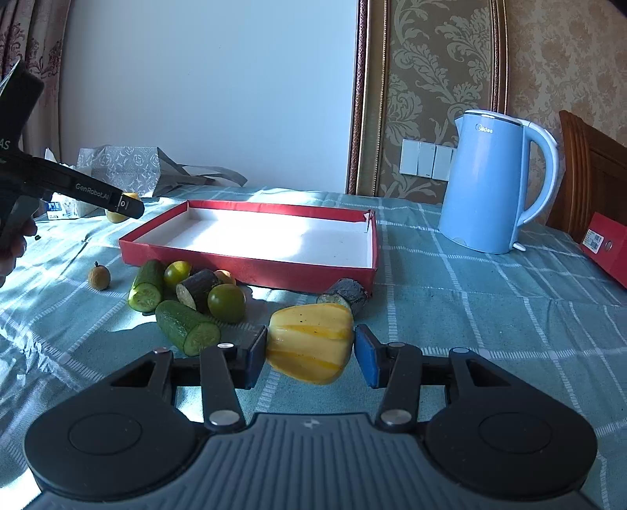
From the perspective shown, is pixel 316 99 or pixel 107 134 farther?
pixel 107 134

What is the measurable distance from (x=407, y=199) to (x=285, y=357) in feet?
2.256

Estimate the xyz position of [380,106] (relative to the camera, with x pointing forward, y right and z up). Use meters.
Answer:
(0.630, 0.170, 0.375)

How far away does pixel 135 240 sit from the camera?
1.150 feet

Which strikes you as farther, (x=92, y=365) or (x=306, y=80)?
(x=306, y=80)

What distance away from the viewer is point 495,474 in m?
0.034

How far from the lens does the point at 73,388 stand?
0.156 meters

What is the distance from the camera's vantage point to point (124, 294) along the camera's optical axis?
0.275m

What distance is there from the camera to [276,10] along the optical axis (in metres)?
0.608

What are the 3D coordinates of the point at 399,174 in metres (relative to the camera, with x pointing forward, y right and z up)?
(0.701, 0.227, 0.219)

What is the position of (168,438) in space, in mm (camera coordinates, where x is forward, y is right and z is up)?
(46, -28, -35)

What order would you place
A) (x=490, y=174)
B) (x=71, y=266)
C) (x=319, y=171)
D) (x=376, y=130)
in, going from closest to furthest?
(x=71, y=266) → (x=490, y=174) → (x=376, y=130) → (x=319, y=171)

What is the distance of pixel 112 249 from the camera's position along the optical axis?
0.372 meters

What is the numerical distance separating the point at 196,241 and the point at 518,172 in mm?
511

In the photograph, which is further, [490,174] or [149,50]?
[149,50]

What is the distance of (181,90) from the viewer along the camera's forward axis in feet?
2.469

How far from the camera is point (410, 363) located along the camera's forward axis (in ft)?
0.263

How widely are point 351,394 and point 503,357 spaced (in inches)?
5.97

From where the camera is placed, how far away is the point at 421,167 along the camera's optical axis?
26.77 inches

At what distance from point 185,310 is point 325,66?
0.735 meters

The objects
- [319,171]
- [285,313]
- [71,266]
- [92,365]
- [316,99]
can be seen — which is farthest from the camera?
[319,171]

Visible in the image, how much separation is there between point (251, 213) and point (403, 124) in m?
0.455

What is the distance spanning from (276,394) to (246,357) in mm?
110
